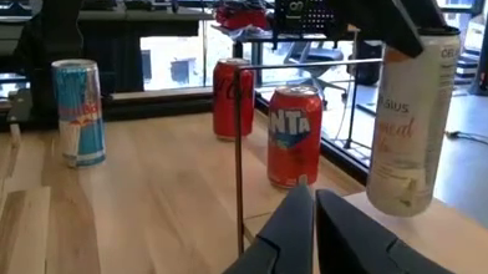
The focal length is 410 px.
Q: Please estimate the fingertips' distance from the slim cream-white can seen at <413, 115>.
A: 22.0 cm
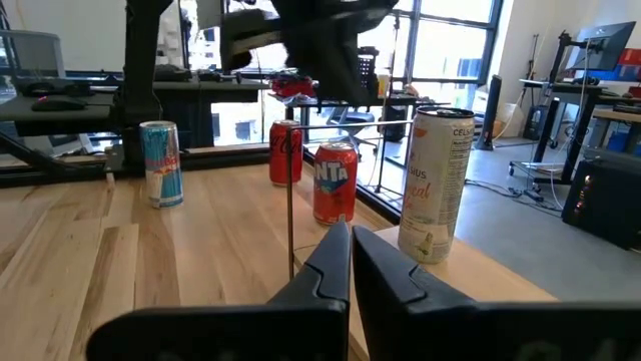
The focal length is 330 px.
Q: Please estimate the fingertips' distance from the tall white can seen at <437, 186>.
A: 21.9 cm
